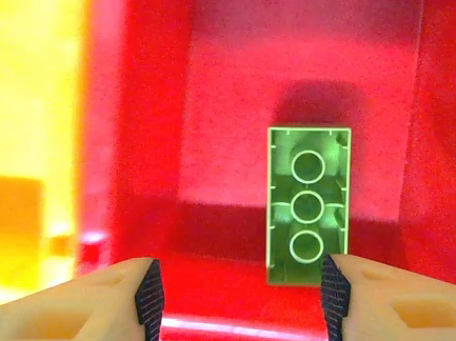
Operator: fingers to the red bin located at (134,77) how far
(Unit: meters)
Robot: about 0.062m
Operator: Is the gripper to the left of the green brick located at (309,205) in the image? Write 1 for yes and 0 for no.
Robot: 1
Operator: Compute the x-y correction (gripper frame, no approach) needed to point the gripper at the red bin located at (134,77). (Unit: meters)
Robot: left: 0.030m and up: 0.032m
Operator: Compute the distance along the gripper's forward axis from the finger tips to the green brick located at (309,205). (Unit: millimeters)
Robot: about 63mm
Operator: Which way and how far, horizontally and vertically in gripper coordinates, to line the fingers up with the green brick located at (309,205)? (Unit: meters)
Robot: right: 0.028m and down: 0.028m
